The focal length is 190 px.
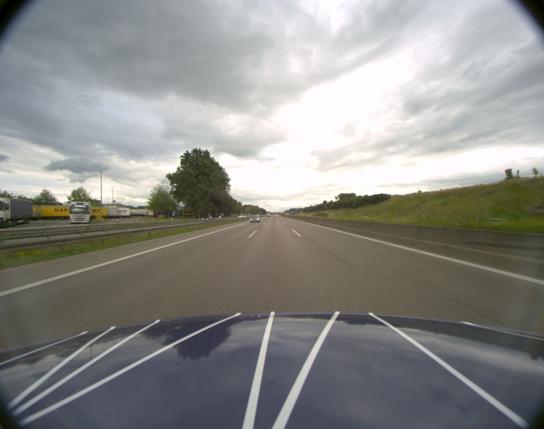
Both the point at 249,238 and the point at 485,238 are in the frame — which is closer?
the point at 485,238

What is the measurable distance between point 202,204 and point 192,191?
4.96 meters

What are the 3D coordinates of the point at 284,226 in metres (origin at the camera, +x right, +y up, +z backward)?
(1.50, -1.30, -24.56)

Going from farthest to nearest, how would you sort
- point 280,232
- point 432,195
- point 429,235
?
1. point 432,195
2. point 280,232
3. point 429,235

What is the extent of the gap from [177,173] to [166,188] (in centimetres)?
710

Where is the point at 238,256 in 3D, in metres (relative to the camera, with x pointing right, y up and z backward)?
(-1.39, -1.60, -7.61)

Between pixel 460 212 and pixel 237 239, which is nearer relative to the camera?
pixel 237 239

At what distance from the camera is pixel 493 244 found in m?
5.35

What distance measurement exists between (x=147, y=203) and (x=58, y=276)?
200 feet

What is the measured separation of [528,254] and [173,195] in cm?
6671

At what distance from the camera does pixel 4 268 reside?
6.38 m

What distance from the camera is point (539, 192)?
30028 millimetres

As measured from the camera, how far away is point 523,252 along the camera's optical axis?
186 inches

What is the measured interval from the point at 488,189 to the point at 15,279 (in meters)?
62.7

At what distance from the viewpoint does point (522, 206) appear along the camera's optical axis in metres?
29.5

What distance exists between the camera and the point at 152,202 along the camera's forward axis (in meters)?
60.4

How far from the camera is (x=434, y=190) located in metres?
55.5

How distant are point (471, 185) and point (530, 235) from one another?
187 ft

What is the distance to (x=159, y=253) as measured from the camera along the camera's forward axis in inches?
349

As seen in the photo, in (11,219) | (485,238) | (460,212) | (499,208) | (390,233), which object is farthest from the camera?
(460,212)

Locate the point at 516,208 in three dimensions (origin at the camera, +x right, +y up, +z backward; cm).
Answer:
(3822, 135, -3004)

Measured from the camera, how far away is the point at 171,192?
198ft

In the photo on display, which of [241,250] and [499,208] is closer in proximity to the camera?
[241,250]
